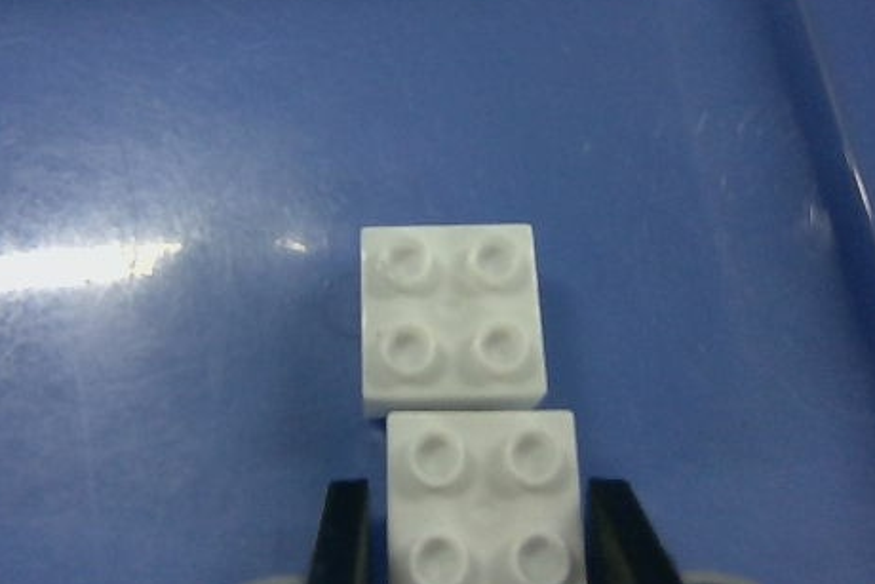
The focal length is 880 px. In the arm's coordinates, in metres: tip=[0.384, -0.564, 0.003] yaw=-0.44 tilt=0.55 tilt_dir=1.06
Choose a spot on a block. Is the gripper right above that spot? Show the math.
Block: at (482, 482)
Going straight down, the gripper lands at: (477, 533)
Offset right in the image ≈ -0.001 m
Offset up in the image ≈ 0.006 m
Image right, in the arm's axes = (cos(yaw), sin(yaw)) = (cos(-0.44), sin(-0.44)) = (0.905, -0.426)
Image up, in the arm's axes = (-sin(yaw), cos(yaw)) = (0.426, 0.905)
Move = offset right · image right + offset up · image up = -0.001 · (0.905, -0.426) + 0.006 · (0.426, 0.905) = (0.002, 0.006) m
Target = tip + move = (0.384, -0.564) + (0.002, 0.006) = (0.386, -0.558) m
Length of the move = √(0.002² + 0.006²) = 0.006 m
Lined up (within 0.02 m)? 0.006 < 0.02, so yes
